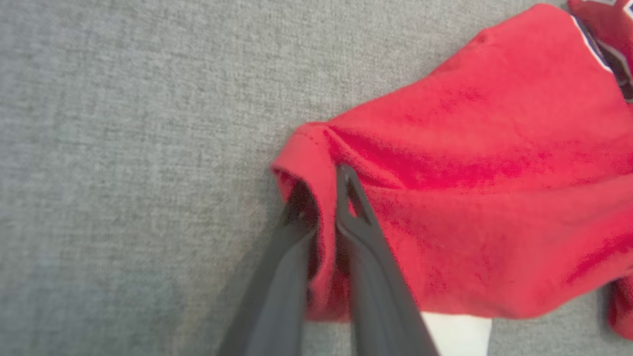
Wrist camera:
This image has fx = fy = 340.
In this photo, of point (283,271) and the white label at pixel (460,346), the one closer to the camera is point (283,271).
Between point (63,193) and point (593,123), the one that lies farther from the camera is point (593,123).
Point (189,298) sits 8.4 cm from the camera.
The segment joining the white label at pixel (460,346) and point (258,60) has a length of 10.8 cm.
